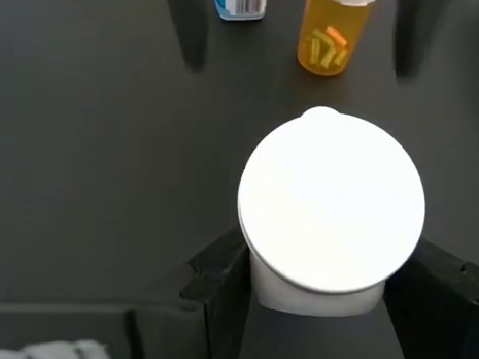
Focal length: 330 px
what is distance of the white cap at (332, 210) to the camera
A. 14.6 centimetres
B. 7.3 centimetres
B.

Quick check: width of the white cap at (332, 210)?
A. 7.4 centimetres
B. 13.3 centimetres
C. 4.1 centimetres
C.

